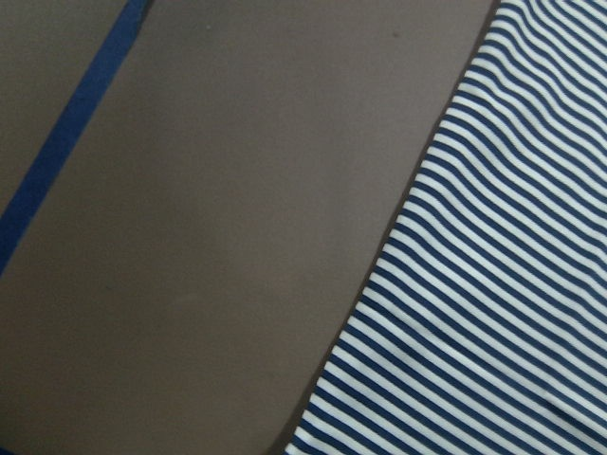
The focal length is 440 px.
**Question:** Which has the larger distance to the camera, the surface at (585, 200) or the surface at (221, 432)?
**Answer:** surface at (585, 200)

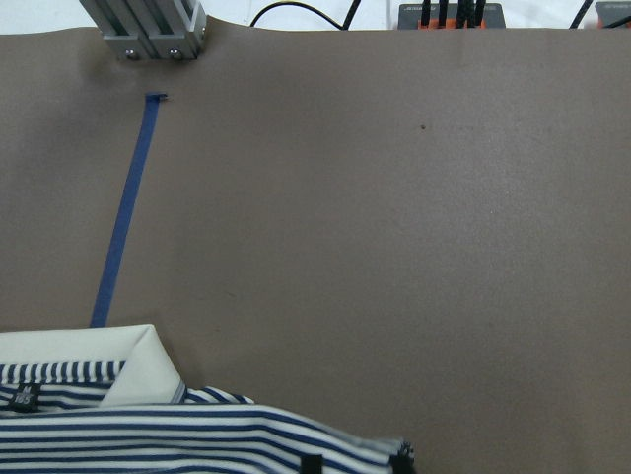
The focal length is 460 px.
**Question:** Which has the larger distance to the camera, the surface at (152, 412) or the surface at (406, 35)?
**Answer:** surface at (406, 35)

